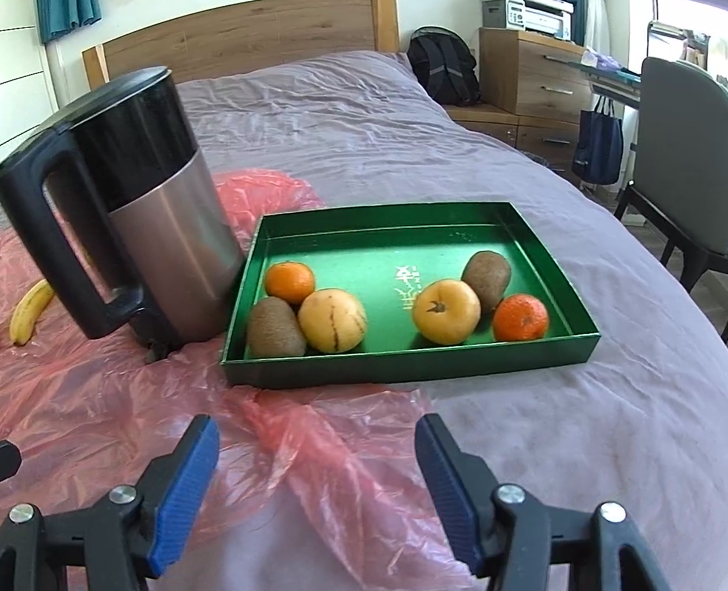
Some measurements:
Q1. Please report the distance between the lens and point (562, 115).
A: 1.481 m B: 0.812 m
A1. A

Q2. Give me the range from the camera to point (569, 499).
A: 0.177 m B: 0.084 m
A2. A

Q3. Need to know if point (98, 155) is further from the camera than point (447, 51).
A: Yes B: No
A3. B

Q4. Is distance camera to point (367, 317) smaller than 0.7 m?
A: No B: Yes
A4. B

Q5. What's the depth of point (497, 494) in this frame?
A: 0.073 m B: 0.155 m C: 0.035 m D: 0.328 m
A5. A

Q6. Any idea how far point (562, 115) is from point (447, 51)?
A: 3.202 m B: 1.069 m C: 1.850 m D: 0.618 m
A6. D

